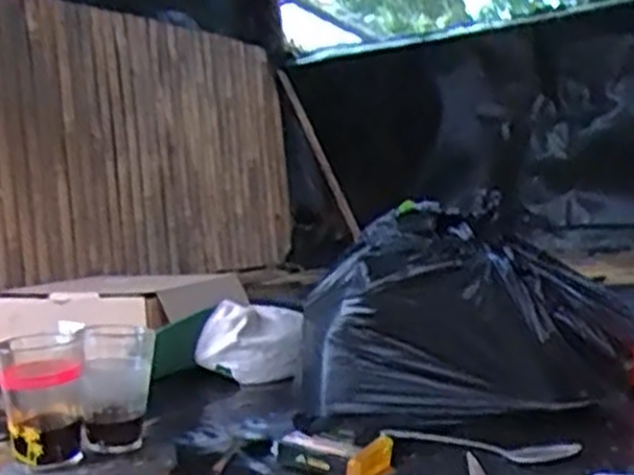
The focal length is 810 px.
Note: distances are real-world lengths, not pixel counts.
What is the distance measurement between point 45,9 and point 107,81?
262 mm

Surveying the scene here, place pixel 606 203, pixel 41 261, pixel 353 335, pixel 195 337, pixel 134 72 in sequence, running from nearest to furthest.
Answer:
pixel 353 335 < pixel 195 337 < pixel 41 261 < pixel 134 72 < pixel 606 203

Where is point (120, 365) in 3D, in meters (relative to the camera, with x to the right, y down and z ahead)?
(-0.161, 0.106, 0.653)

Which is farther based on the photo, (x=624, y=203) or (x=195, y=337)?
(x=624, y=203)

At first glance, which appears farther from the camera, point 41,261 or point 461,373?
point 41,261

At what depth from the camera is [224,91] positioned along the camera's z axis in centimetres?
219.2

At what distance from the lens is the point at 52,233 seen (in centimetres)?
159.5

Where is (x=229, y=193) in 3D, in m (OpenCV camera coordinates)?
(-0.247, -0.123, 2.256)

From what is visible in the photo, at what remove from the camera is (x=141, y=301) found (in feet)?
3.286

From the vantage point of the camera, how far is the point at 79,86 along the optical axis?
176.8 centimetres

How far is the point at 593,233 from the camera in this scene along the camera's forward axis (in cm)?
208.9

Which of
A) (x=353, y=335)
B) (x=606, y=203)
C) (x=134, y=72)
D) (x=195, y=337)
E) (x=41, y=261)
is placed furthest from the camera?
(x=606, y=203)

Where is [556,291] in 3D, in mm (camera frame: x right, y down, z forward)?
(216, 50, 748)

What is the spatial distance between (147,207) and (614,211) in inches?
45.52

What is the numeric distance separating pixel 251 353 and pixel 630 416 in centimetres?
39.7

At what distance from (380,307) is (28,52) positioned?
3.826ft

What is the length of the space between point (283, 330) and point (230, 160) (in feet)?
4.400

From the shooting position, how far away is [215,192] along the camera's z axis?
86.98 inches

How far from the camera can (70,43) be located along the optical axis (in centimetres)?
169.3

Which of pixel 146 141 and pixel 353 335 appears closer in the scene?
pixel 353 335

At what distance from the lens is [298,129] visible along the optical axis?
238.5cm

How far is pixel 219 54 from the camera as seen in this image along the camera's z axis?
2.161m

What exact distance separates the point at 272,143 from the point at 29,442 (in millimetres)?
1810
